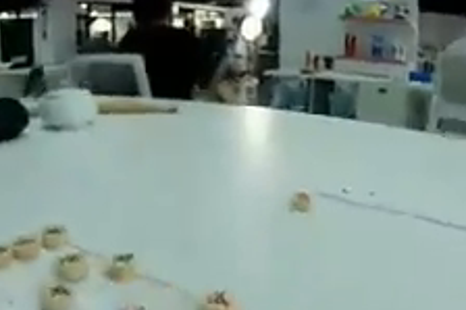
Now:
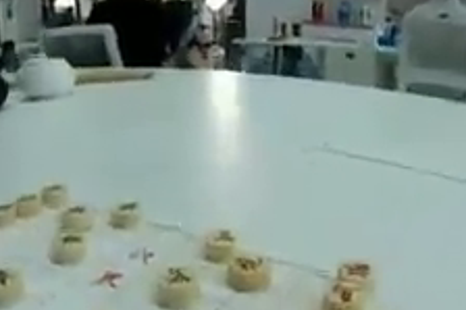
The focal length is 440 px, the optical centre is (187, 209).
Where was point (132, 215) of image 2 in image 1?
[127, 267]
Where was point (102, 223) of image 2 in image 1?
[97, 274]
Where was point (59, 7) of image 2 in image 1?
[94, 31]
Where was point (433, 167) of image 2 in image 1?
[455, 219]
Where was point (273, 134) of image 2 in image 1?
[291, 178]
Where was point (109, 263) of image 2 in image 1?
out of view
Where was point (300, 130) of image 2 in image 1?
[320, 174]
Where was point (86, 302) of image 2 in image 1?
out of view
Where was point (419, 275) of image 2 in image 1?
out of view
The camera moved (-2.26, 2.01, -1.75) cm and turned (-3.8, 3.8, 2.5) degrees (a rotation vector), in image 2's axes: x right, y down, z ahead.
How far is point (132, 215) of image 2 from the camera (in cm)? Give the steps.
Match in image 1: (127, 267)
Lens distortion: small
Corrected for the turn = (127, 267) rotated by (3.8, -3.8, -2.5) degrees = (99, 241)
Disparity in x = 99 − 132 = -33 px
Pixels from centre = 99 − 187 = -88 px
Depth = (focal length × move right − pixels from centre × move ahead) / disparity = (440 × (-2.26) − (-88) × (-1.75)) / (-33) = (-994.4 − 154) / (-33) = -1148.4 / (-33) = 34.8 cm
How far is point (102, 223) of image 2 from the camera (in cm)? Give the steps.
Match in image 1: (97, 274)
Lens distortion: small
Corrected for the turn = (97, 274) rotated by (3.8, -3.8, -2.5) degrees = (69, 250)
Disparity in x = 69 − 102 = -33 px
Pixels from centre = 69 − 187 = -118 px
Depth = (focal length × move right − pixels from centre × move ahead) / disparity = (440 × (-2.26) − (-118) × (-1.75)) / (-33) = (-994.4 − 206.5) / (-33) = -1200.9 / (-33) = 36.4 cm
